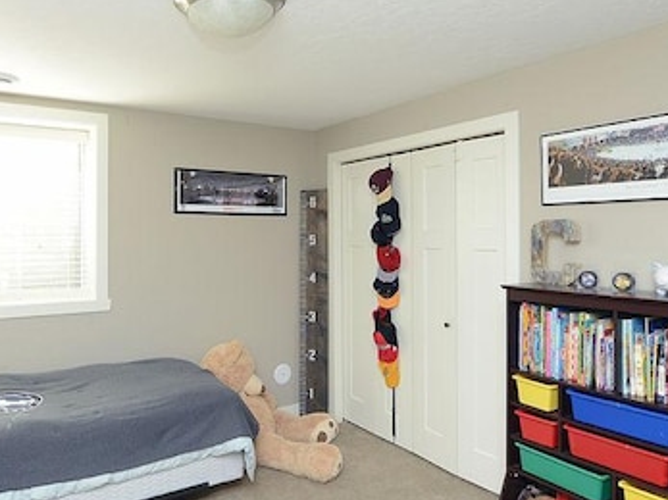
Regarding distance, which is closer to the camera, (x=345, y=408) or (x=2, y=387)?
(x=2, y=387)

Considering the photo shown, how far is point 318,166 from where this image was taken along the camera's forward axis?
176 inches

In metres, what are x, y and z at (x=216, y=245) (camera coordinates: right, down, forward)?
(-0.92, -0.04, 4.04)

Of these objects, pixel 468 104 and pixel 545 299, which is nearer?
pixel 545 299

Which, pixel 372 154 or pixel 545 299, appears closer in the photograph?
pixel 545 299

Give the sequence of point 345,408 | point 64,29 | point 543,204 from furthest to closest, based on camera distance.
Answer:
point 345,408 > point 543,204 > point 64,29

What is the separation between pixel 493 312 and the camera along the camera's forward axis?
3183 millimetres

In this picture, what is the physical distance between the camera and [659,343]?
2244mm

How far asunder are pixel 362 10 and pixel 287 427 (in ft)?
9.08

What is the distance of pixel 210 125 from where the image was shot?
397 cm

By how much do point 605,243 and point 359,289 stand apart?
1.88m

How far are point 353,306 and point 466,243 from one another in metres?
1.21

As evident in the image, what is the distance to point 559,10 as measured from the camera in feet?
7.35

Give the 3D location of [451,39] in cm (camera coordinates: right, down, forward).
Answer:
(53, -98, 252)

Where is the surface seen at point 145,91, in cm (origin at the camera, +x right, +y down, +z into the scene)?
(-118, -99, 318)

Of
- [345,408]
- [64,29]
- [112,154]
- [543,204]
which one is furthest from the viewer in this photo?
[345,408]

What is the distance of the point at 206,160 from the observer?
396 centimetres

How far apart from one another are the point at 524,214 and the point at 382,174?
3.58 feet

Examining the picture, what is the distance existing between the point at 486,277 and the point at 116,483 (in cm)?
228

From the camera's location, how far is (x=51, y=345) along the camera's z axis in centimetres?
336

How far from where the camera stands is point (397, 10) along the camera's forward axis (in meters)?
2.16

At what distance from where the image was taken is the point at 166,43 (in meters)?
2.41

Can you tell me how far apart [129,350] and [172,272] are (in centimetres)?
63
